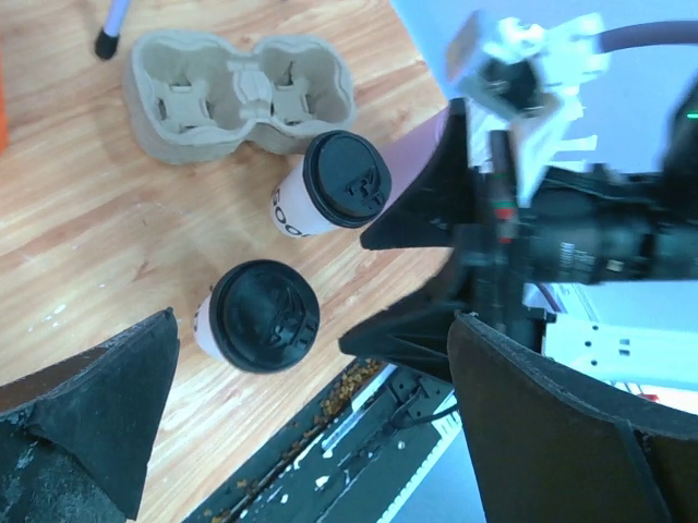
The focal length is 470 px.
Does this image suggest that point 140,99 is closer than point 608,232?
No

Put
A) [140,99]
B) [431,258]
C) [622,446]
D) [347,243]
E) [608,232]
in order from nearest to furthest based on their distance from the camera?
[622,446]
[608,232]
[140,99]
[347,243]
[431,258]

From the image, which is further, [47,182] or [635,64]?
[635,64]

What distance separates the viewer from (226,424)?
437 mm

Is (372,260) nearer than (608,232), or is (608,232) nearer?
(608,232)

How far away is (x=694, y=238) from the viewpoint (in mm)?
225

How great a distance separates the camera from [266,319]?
1.167ft

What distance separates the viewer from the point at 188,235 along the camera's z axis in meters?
0.452

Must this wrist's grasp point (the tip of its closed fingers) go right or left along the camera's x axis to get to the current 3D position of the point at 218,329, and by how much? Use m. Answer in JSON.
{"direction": "left", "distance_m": 0.084}

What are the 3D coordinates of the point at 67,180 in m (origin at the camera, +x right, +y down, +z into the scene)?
(-0.250, -0.072, 0.399)

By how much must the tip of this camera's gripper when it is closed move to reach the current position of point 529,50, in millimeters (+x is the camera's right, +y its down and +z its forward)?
(81, -101, 39)

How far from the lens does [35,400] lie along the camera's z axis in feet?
0.246

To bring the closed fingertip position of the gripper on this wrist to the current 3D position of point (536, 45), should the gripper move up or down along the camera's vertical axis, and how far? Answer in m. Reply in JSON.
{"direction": "up", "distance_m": 0.103}

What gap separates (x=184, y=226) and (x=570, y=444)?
0.426 m

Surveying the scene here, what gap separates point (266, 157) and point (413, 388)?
317mm

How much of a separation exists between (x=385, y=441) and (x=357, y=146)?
324mm

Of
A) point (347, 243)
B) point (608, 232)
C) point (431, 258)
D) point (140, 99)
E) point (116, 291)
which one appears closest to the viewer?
point (608, 232)

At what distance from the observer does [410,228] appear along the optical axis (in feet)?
1.083

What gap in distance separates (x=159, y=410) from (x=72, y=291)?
31.6cm

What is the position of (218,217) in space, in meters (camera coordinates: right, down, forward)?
(-0.133, -0.045, 0.473)

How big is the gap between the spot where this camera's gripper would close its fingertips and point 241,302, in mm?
210

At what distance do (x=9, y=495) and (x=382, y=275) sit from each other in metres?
0.522

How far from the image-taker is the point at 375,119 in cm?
62.2

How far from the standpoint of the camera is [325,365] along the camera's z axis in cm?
50.9

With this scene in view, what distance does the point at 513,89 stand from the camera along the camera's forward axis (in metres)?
0.197

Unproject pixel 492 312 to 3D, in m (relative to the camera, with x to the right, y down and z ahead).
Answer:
(0.062, 0.022, 0.209)

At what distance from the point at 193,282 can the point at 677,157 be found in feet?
1.250
